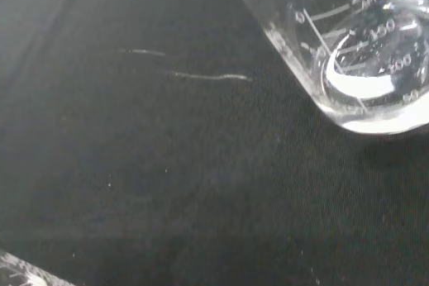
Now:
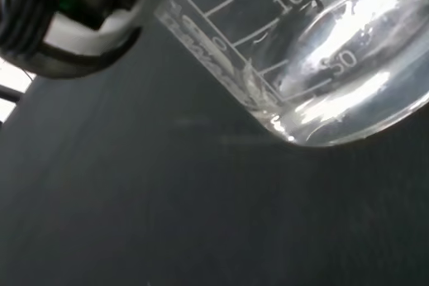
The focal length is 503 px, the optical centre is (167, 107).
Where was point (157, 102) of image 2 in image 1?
[116, 26]
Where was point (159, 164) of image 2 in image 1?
[118, 83]
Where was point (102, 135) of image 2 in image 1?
[65, 52]
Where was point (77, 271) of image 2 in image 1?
[47, 169]
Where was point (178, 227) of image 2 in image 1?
[134, 138]
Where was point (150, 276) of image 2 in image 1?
[110, 174]
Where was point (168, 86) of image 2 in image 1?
[126, 11]
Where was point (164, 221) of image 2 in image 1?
[122, 132]
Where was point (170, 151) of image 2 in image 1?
[128, 73]
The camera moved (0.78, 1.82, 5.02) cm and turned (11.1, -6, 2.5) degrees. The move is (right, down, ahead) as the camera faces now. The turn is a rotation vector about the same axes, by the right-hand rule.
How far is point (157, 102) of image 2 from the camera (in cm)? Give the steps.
Match in image 1: (116, 26)
Lens distortion: small
Without the rotation = (116, 26) rotated by (-11.1, 6, -2.5) degrees = (168, 125)
Parallax in y = 125 - 102 = 23 px
Pixels from centre = 125 - 107 = 18 px
Depth = (focal length × move down - pixels from centre × move ahead) / parallax = (503 × 1.82 - 18 × 5.02) / 23 = (915.46 - 90.36) / 23 = 825.1 / 23 = 35.9 cm
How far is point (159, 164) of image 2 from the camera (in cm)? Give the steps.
Match in image 1: (118, 83)
Lens distortion: small
Without the rotation = (118, 83) rotated by (-11.1, 6, -2.5) degrees = (172, 182)
Parallax in y = 182 - 164 = 18 px
Pixels from centre = 182 - 107 = 75 px
Depth = (focal length × move down - pixels from centre × move ahead) / parallax = (503 × 1.82 - 75 × 5.02) / 18 = (915.46 - 376.5) / 18 = 538.96 / 18 = 29.9 cm
